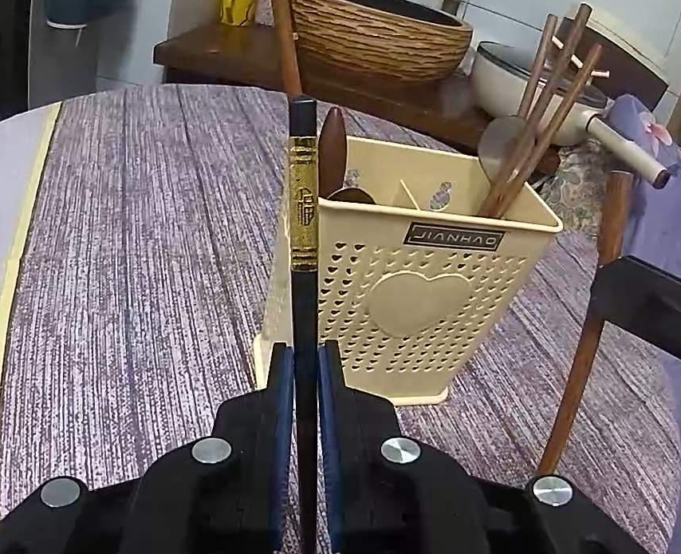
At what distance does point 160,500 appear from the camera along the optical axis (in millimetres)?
67

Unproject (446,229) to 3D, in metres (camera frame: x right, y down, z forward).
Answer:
(0.049, -0.021, 0.222)

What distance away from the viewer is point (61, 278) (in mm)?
323

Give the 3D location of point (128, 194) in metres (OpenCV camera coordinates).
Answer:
(-0.197, -0.075, 0.421)

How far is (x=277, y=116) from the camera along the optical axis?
2.070 ft

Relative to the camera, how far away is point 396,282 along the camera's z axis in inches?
9.45

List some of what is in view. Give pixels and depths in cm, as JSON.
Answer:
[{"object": "round table", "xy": [146, 255], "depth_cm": 36.6}, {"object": "cream holder", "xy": [417, 271], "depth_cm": 23.8}, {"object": "black chopstick", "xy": [303, 303], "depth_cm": 11.0}]

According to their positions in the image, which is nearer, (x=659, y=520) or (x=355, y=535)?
(x=355, y=535)

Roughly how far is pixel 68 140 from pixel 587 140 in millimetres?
853

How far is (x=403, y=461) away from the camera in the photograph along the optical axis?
0.259 ft

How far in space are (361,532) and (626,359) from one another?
1.497ft

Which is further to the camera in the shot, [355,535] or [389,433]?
[389,433]

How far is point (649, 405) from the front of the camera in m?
0.38

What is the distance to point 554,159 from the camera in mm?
834

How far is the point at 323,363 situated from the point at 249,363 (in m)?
0.22

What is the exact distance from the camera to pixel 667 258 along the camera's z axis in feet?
2.73

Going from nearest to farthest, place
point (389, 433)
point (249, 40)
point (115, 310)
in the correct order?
point (389, 433), point (115, 310), point (249, 40)

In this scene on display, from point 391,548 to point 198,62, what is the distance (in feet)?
2.94
